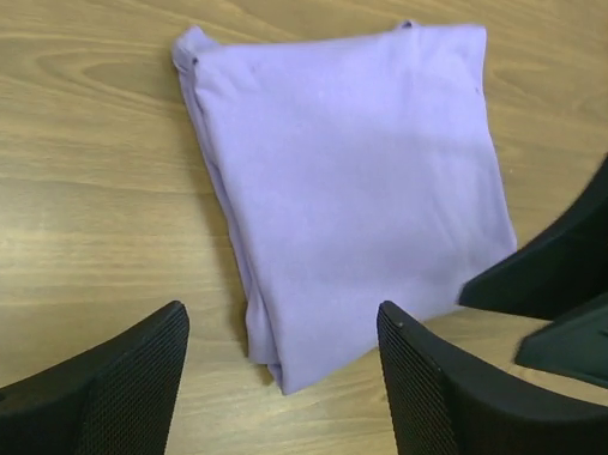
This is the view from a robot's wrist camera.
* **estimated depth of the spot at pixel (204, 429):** 28.0cm
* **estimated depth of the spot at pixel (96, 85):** 27.2cm
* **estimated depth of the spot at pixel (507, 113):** 45.4cm
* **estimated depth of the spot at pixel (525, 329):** 43.7cm
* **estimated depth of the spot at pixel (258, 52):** 30.5cm
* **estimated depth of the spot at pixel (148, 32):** 29.0cm
